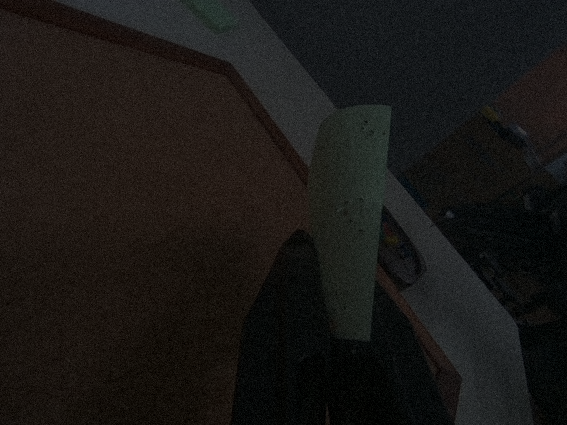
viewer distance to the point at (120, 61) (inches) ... 7.3
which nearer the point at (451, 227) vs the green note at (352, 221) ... green note at (352, 221)
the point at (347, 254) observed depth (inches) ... 2.7
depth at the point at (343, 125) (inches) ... 3.0
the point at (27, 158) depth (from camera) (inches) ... 4.5
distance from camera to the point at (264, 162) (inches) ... 9.1
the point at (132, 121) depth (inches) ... 6.4
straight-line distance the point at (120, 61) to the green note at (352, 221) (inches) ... 7.0
